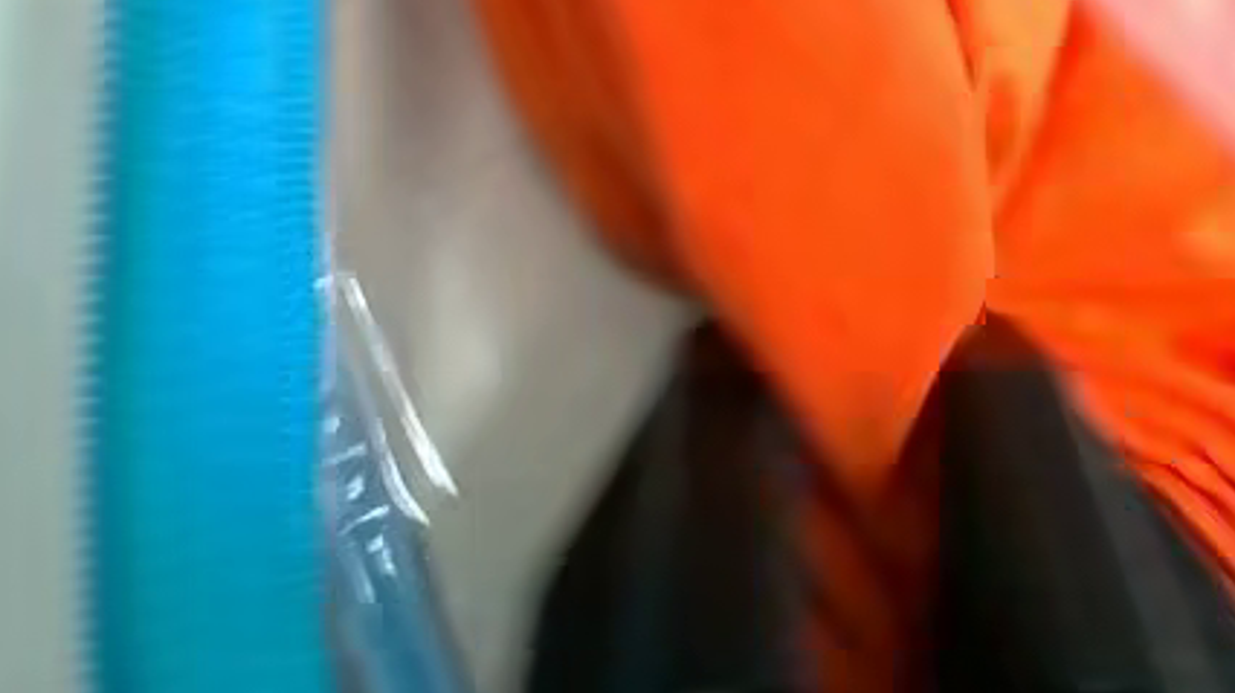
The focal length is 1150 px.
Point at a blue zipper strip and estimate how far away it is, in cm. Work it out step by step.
Position in the image: (204, 259)
Edge pixels: (102, 236), (313, 229)
Size in pixels = √((313 - 102)² + (236 - 229)²) = 211 px
Actual size ≈ 1.3 cm
Distance = focal length × actual size / size in pixels = 1150 × 1.3 / 211 = 7.1 cm
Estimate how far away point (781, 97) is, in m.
0.076
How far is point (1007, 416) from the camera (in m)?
0.070
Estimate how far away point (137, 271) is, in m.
0.072
